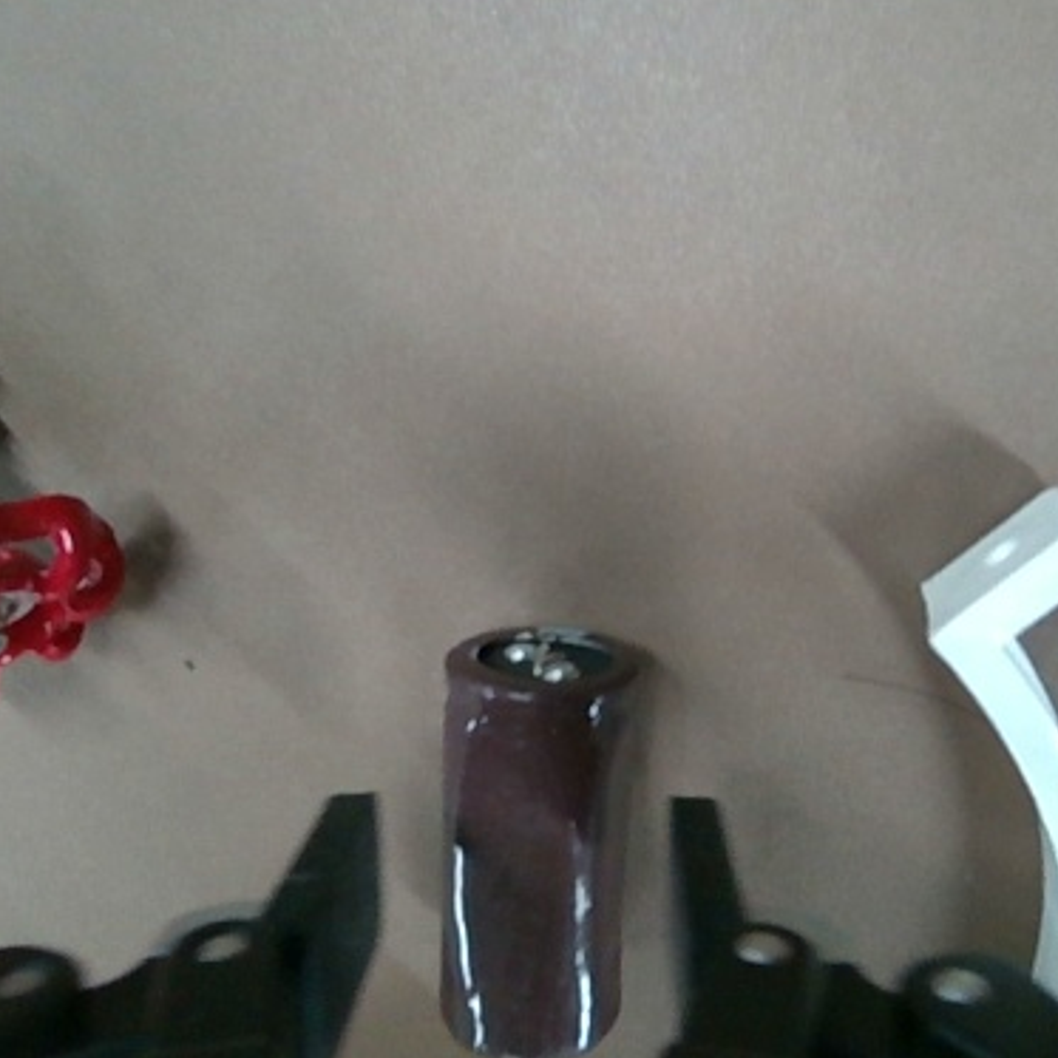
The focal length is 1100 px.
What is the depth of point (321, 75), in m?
0.17
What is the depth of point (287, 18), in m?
0.17
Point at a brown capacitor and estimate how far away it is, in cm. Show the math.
Position in the image: (534, 880)
Endpoints: (446, 840), (622, 848)
Size in pixels = sqrt((622 - 446)^2 + (848 - 840)^2) = 176 px
Actual size: about 2.7 cm
Distance from the camera = focal length * actual size / size in pixels = 1100 * 2.7 / 176 = 16.9 cm
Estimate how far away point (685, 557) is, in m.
0.18
